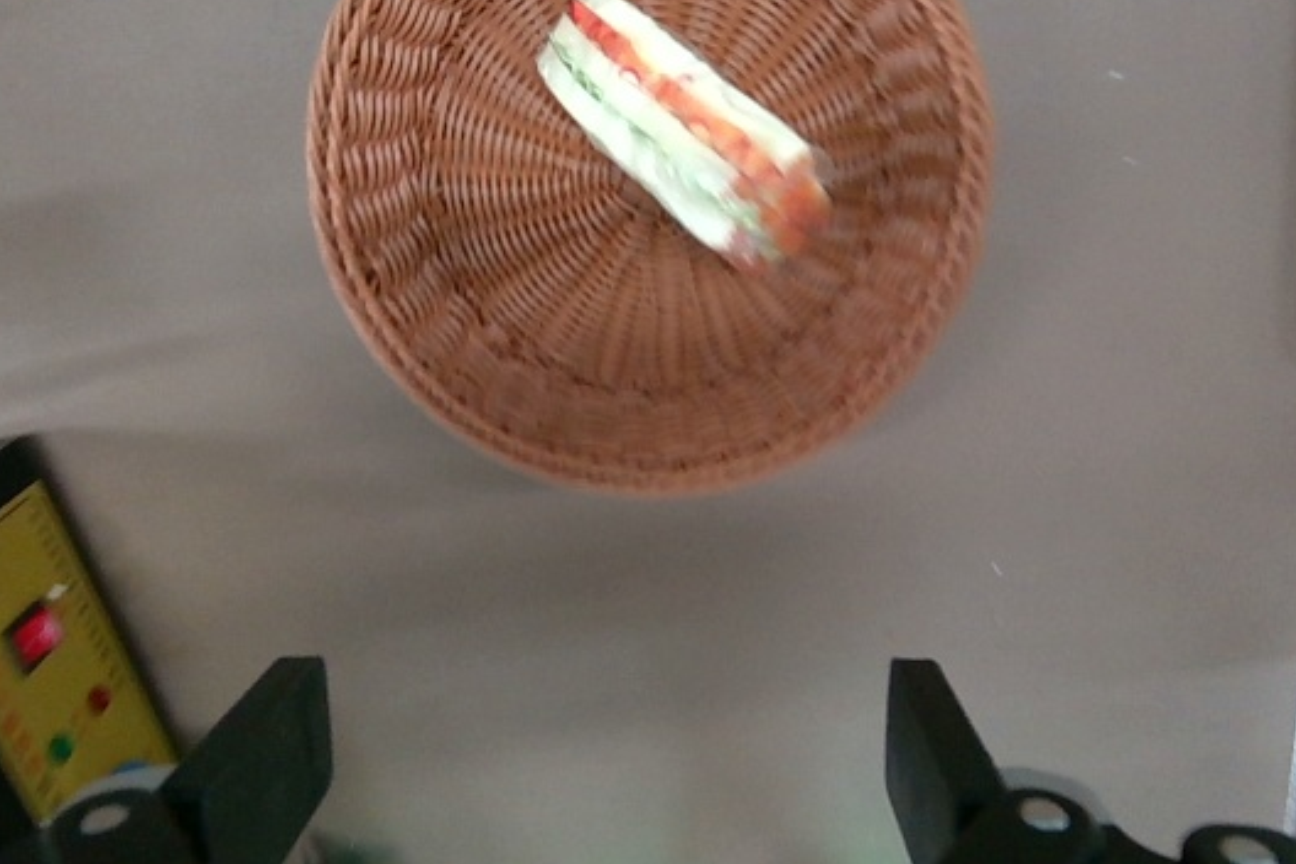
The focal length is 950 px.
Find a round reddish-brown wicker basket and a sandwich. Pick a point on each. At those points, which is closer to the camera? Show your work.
Round reddish-brown wicker basket: pixel (423, 163), depth: about 44.6 cm
Sandwich: pixel (688, 126), depth: about 35.5 cm
Compare the depths: 35.5 < 44.6
Closer to the camera: sandwich
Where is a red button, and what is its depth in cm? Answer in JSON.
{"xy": [30, 641], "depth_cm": 45.7}
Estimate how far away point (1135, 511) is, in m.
0.542
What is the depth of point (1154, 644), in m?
0.575
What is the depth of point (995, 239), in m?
0.483
